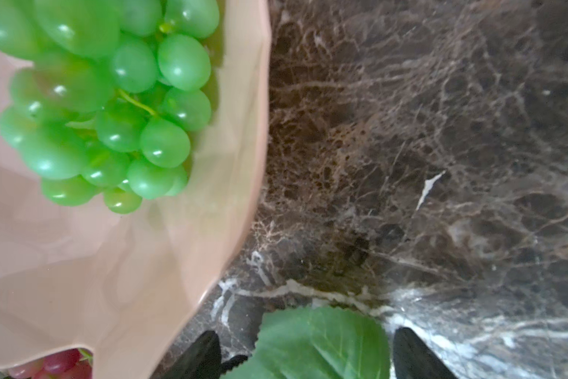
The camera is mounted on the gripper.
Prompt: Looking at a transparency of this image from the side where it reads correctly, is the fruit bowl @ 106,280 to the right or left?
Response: left

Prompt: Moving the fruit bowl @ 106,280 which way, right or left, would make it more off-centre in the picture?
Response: left

